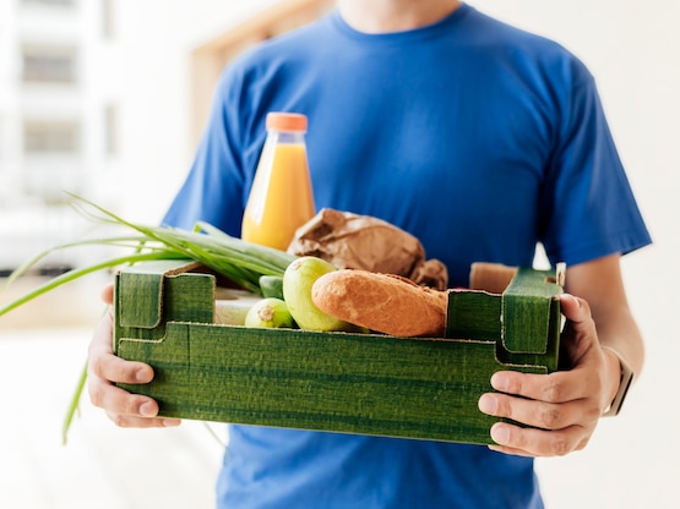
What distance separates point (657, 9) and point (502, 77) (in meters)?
0.64

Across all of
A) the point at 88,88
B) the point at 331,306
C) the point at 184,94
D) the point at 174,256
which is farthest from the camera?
the point at 88,88

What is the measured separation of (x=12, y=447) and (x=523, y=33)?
12.0 ft

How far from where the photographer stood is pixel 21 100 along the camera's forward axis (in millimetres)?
17566

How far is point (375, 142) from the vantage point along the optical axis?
1057mm

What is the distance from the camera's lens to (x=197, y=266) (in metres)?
0.86

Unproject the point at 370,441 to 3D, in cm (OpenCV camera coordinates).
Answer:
(4, 22, 101)

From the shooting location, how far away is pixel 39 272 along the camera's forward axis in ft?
29.1

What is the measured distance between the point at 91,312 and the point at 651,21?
5966 millimetres

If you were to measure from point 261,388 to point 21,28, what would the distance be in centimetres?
1848

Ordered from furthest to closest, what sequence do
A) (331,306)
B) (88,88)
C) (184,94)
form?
(88,88)
(184,94)
(331,306)

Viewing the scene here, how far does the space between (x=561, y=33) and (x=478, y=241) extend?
90 cm

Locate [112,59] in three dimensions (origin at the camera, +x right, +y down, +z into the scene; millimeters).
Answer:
(-3907, -3350, 14326)

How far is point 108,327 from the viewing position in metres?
0.87

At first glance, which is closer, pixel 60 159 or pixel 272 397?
pixel 272 397

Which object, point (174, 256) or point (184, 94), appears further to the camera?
point (184, 94)

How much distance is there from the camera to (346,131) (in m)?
1.06

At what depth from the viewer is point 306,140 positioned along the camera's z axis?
1084 millimetres

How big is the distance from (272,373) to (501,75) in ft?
1.68

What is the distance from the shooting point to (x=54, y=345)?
5983 millimetres

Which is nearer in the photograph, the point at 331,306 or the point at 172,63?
the point at 331,306

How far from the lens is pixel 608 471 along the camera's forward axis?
1.73 metres

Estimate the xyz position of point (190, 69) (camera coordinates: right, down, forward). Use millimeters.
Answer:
(-786, -976, 4397)
